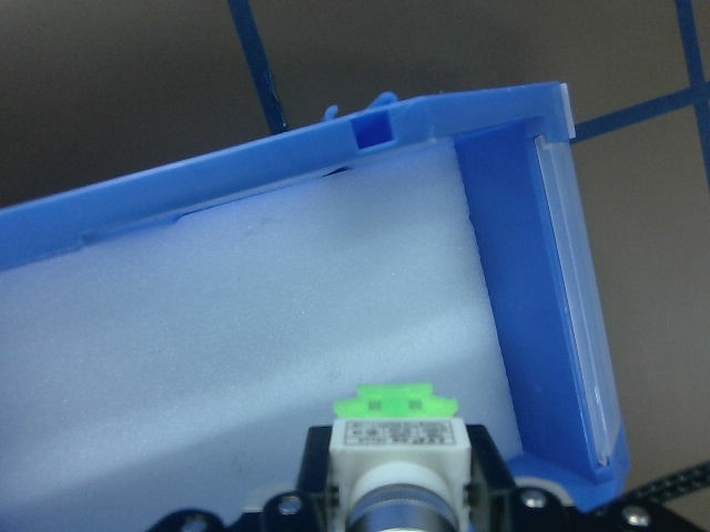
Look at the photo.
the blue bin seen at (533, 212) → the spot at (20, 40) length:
26.4cm.
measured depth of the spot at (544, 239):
24.6cm.
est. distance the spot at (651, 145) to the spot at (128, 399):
33.2cm.
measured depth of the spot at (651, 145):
30.7cm.
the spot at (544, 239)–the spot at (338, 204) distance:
10.6cm.
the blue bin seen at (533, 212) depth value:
24.7cm.
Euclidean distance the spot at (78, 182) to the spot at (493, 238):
22.0cm.
